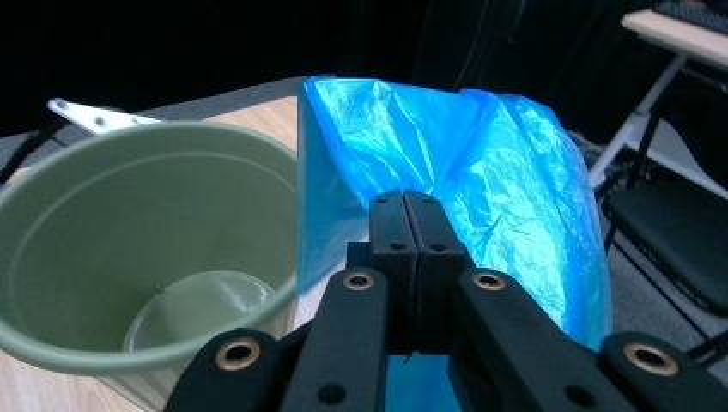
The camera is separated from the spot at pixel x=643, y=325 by 121 centimeters.
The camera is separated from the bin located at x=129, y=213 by 33 centimeters.
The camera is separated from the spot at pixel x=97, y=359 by 21 centimeters.
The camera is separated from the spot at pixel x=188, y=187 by 34 centimeters.
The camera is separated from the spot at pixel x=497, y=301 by 6 centimeters.
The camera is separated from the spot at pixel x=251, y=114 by 70 centimeters.
